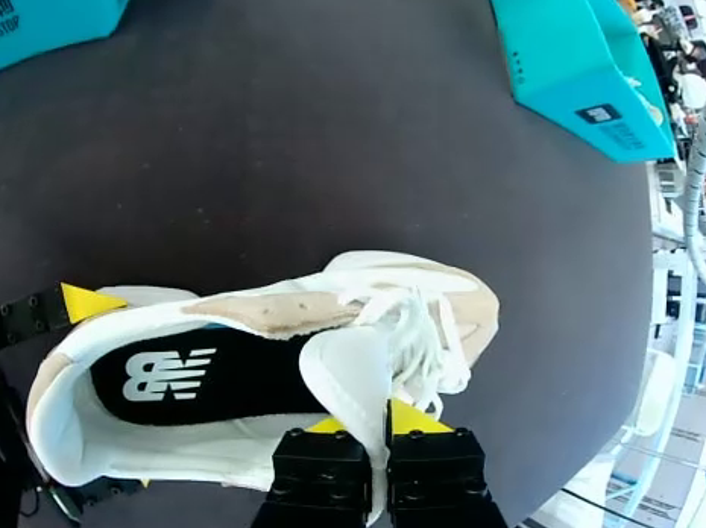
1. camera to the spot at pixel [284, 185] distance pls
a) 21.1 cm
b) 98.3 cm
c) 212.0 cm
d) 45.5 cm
a
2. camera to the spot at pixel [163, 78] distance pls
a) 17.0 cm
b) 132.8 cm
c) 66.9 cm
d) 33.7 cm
a
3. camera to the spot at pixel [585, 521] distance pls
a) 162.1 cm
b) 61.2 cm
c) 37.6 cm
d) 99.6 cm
d
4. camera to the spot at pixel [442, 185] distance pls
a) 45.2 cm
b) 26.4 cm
b
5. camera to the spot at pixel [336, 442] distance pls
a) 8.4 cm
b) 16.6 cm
a
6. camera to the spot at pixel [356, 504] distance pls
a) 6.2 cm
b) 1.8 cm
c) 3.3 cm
a
